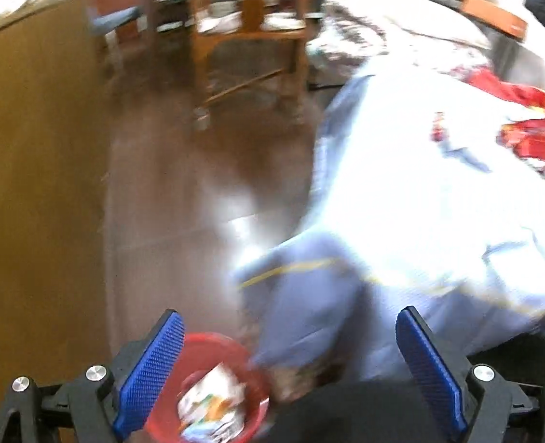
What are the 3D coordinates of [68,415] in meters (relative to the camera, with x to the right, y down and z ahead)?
(-0.055, 0.050, 0.052)

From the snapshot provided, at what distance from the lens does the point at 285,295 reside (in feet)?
0.738

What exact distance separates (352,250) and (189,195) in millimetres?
811

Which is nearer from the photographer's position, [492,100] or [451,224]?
[451,224]

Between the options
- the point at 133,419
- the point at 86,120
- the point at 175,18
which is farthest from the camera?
the point at 175,18

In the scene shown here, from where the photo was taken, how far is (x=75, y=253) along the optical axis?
1.740 ft

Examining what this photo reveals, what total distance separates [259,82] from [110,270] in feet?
3.472

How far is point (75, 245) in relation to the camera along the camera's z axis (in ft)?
1.754

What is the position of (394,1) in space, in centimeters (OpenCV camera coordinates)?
(47.1, -90.0, 88.3)

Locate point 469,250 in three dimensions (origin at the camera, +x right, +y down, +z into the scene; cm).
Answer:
(15.3, 2.1, 19.5)

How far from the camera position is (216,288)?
718mm

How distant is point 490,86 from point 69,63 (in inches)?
57.33

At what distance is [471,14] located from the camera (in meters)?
1.033

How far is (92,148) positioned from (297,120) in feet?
2.733

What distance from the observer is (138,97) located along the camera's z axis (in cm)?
146.0

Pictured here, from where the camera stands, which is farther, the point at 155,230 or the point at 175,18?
the point at 175,18

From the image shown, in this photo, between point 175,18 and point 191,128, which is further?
point 175,18

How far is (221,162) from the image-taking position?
3.441ft

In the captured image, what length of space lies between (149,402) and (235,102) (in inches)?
57.25

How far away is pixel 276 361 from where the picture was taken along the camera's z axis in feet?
0.807

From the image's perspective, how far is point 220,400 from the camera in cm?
44.9

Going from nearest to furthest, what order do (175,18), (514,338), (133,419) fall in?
(133,419)
(514,338)
(175,18)

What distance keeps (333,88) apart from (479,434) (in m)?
1.730
